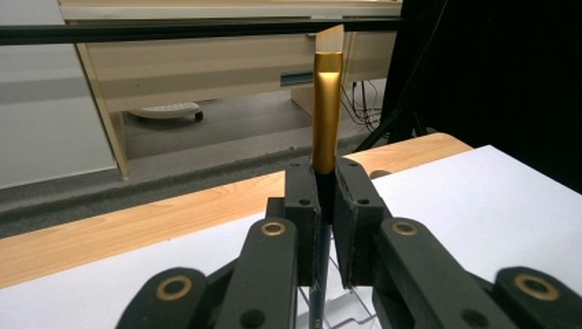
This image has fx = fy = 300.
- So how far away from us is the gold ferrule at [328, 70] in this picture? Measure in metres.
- Looking through the camera, the gold ferrule at [328, 70] is about 0.088 m away.
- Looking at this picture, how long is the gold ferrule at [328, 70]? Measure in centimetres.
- The span of the gold ferrule at [328, 70] along its longest direction is 3.8 cm.
